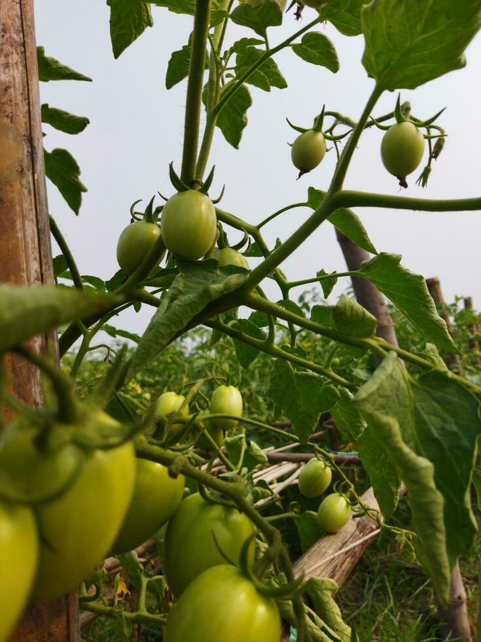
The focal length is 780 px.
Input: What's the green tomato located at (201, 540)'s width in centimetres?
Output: Approximately 5.1 cm
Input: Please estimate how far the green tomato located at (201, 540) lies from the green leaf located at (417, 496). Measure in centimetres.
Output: Approximately 13.0 cm
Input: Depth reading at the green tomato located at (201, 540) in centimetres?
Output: Approximately 42.0 cm
